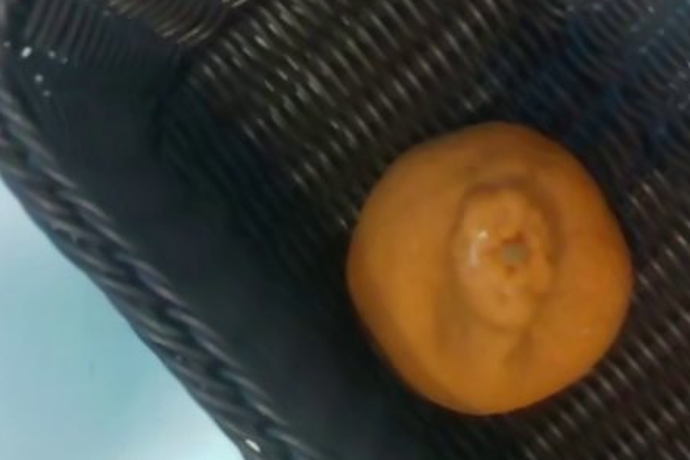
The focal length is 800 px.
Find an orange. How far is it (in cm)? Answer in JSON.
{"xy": [491, 262], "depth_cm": 25.0}
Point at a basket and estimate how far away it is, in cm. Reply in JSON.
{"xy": [190, 91], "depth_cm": 31.1}
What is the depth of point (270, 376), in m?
0.242
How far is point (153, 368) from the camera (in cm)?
31.9
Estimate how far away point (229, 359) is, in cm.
23.3
